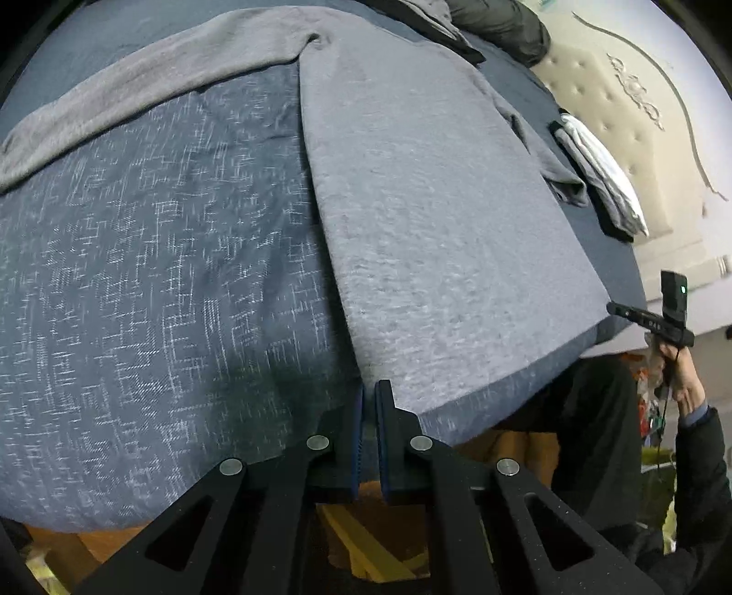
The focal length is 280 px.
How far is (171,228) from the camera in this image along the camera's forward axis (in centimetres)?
15.7

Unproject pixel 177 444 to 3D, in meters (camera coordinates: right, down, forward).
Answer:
(-0.116, 0.082, 0.130)

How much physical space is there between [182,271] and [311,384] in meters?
0.113

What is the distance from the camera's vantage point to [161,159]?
0.159m

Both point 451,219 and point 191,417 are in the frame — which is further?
point 451,219

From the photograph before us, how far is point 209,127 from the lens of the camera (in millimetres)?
185

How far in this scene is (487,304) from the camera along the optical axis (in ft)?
0.748

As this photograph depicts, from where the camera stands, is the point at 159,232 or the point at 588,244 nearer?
the point at 159,232

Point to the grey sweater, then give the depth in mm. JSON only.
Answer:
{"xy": [435, 220], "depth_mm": 232}

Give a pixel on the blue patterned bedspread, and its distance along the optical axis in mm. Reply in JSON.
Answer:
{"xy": [137, 298], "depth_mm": 137}

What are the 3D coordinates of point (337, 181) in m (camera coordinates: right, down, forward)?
(-0.023, -0.105, 0.212)

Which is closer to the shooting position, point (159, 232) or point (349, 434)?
point (349, 434)

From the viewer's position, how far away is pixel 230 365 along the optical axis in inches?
6.11

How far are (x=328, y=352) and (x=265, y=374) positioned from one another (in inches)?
1.73

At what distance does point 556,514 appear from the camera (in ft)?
0.138

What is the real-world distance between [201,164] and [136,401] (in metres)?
0.184

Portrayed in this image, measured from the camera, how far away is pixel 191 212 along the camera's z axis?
0.545ft

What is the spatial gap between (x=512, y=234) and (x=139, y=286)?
351 mm

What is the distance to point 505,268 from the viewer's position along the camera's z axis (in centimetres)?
25.3

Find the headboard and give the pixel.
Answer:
[641, 105]
